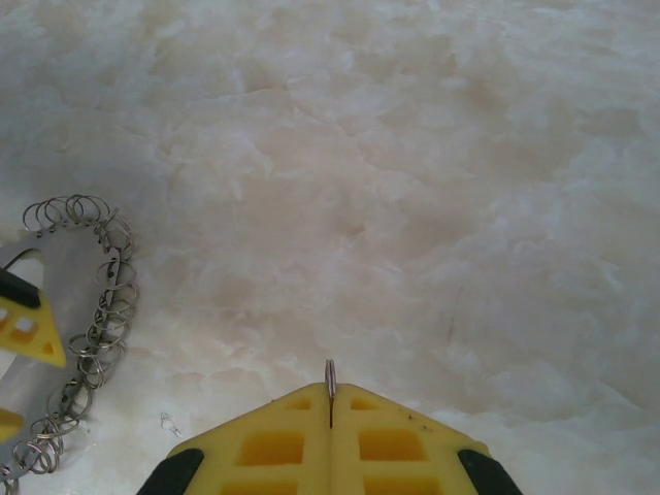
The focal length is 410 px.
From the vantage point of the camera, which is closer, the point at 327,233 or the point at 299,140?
the point at 327,233

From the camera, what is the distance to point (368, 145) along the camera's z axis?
27.4cm

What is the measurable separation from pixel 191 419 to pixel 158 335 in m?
0.05

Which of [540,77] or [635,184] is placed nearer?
[635,184]

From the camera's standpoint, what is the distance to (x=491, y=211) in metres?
0.25

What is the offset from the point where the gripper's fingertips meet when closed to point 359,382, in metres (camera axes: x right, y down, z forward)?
(0.015, 0.035, 0.127)

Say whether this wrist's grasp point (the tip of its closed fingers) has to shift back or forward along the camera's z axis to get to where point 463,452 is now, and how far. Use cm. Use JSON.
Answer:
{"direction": "back", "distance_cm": 3.1}

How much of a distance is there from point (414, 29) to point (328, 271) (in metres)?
0.20

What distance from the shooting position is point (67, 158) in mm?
304

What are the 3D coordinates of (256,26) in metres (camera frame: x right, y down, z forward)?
(-0.060, -0.184, 0.329)

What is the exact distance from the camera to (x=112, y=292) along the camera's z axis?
0.847 feet

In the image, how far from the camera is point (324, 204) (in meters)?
0.26

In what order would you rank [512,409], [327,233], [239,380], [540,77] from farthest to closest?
[540,77] > [327,233] > [239,380] > [512,409]

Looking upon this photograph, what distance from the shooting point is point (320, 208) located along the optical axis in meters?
0.26

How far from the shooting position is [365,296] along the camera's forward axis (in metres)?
0.24

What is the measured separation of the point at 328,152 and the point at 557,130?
14.9 cm

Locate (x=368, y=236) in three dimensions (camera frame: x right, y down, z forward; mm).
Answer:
(24, -9, 250)

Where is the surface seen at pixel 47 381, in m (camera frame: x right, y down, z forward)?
(-0.170, 0.078, 0.242)

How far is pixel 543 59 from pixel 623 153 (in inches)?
3.42

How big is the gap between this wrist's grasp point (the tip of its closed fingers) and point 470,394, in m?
0.14

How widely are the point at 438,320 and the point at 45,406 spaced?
0.768 ft

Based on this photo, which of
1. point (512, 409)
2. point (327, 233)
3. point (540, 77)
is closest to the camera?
point (512, 409)

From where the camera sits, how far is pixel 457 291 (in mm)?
231

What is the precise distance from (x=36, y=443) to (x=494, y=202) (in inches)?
11.84

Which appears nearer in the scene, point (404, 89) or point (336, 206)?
point (336, 206)

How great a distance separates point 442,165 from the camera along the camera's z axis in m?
0.26

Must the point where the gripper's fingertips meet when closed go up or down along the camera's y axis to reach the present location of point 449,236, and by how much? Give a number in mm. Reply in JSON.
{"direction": "up", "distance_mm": 44}
